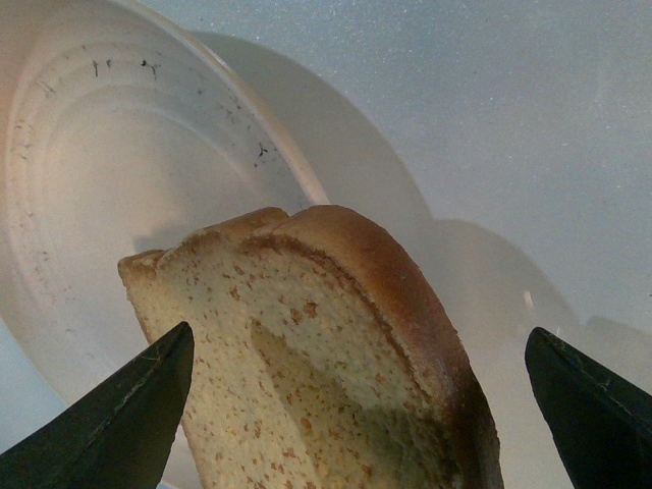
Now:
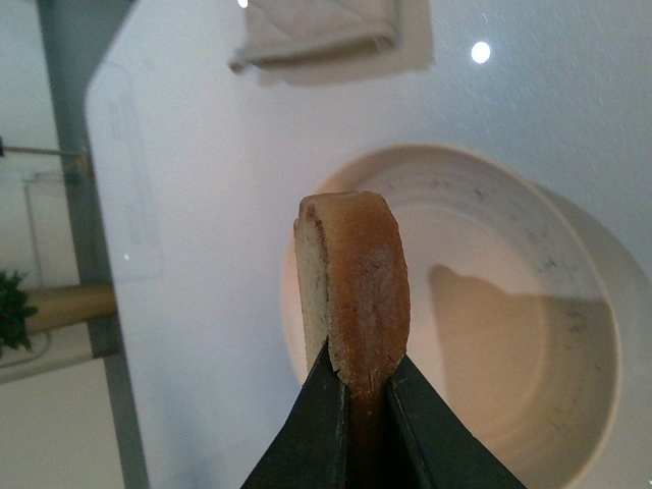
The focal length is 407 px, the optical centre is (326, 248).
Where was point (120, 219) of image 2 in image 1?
out of view
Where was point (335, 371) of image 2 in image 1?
on the gripper
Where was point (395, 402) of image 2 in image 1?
on the gripper
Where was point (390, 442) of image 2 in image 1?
on the gripper
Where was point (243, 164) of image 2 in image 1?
out of view
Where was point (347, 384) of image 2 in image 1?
on the gripper
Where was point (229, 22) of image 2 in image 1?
out of view
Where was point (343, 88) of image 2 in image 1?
out of view
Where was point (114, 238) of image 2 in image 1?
out of view
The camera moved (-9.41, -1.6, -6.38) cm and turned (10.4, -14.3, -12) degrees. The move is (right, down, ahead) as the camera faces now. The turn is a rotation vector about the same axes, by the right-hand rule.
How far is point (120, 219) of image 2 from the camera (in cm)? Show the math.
Same point in image 1: out of view, so can't triangulate
Estimated depth ≈ 66.2 cm
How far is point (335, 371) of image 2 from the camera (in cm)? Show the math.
Same point in image 1: it moves with the camera, so can't triangulate
Estimated depth ≈ 7.9 cm
